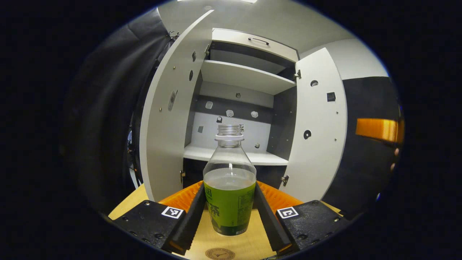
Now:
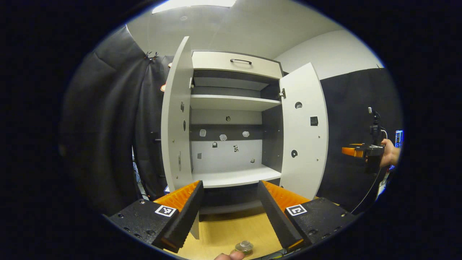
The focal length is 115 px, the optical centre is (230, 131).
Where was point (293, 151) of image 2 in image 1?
[307, 132]
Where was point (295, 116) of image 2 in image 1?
[310, 94]
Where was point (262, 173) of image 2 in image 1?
[267, 158]
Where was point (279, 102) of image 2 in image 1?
[294, 82]
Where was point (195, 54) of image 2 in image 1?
[216, 30]
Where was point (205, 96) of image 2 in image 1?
[218, 63]
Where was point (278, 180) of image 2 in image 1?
[284, 167]
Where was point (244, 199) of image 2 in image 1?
hidden
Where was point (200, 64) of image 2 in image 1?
[218, 38]
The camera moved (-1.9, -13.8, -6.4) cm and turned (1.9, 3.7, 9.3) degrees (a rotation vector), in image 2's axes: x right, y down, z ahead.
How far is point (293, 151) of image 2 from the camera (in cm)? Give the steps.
In image 1: (307, 132)
Lens distortion: too large to triangulate
Depth ≈ 47.5 cm
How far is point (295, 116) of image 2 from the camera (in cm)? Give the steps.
In image 1: (310, 94)
Lens distortion: too large to triangulate
Depth ≈ 47.4 cm
